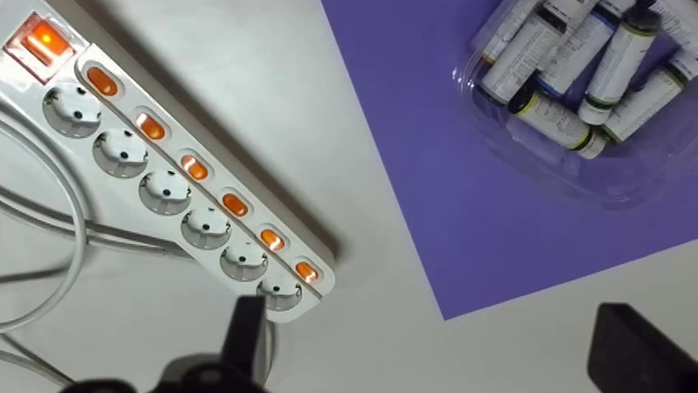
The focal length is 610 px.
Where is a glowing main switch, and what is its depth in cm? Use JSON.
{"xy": [43, 44], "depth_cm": 39.5}
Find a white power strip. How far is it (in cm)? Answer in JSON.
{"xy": [173, 148], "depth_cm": 43.9}
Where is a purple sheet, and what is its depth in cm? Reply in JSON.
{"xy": [432, 232], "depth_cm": 52.8}
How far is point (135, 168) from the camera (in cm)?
45.5
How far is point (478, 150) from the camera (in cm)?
48.5
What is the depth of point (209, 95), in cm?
45.3
